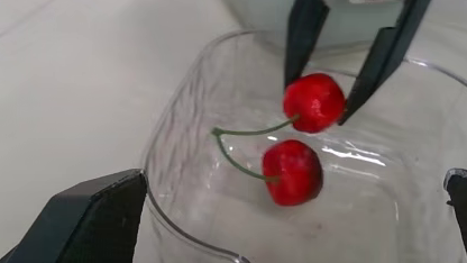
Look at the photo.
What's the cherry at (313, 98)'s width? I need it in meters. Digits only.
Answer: 0.027
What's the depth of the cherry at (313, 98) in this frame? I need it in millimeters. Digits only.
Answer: 215
